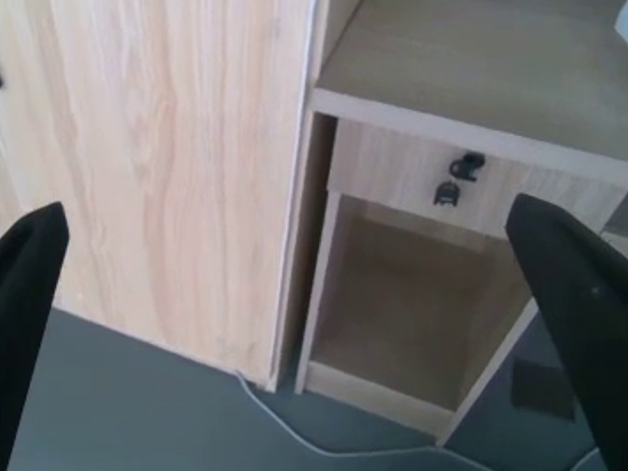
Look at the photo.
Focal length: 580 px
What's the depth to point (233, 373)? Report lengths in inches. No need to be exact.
43
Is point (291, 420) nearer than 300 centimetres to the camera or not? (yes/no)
Yes
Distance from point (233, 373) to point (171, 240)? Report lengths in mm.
383
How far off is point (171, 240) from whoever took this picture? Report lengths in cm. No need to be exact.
82
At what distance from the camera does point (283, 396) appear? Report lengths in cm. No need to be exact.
109
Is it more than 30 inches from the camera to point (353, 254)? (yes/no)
Yes
